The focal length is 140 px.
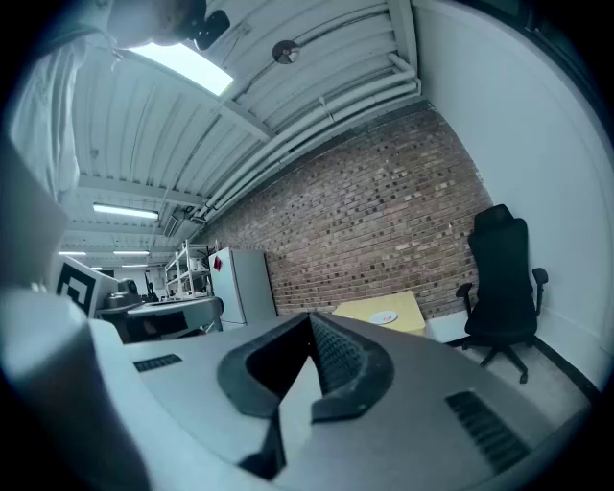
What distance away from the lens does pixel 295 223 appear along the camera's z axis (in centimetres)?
178.7

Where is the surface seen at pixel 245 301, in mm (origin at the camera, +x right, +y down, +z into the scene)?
(-729, 707, 1505)

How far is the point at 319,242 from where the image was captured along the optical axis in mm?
1616

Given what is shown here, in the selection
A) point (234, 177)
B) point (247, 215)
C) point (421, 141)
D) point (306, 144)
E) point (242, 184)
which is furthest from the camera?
point (247, 215)

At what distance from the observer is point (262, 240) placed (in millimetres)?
2082

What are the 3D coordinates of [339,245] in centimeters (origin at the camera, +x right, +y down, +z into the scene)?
(32.1, 6.2, 150.3)

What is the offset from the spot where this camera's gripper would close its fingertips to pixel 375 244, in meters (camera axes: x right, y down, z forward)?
(0.652, -0.015, 1.213)

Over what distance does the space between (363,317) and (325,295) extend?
2.538 feet

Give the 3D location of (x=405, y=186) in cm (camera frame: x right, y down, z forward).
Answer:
(91.8, -51.0, 117.8)

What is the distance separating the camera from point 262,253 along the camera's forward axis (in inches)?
77.88

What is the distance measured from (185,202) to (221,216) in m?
0.78

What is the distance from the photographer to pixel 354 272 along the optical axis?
1410mm

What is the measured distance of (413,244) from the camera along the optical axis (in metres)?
1.14

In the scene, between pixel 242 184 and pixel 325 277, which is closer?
pixel 325 277

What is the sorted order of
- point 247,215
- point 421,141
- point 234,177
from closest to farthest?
point 421,141
point 234,177
point 247,215

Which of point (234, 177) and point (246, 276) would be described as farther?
point (234, 177)

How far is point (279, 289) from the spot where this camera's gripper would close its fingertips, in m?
1.92

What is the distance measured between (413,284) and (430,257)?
0.28m

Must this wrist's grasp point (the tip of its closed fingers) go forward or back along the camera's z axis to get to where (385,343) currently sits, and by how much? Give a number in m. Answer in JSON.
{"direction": "back", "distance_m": 0.049}

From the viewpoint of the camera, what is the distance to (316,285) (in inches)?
63.69

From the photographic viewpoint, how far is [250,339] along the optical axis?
6.4cm

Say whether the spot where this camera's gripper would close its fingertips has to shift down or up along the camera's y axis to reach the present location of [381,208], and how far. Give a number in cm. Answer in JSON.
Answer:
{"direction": "up", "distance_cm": 35.9}

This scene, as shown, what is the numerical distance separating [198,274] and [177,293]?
1236mm

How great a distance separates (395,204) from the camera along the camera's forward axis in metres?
1.23

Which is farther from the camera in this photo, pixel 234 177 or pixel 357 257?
pixel 234 177

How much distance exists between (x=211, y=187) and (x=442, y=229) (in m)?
3.50

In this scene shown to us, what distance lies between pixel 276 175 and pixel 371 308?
6.632ft
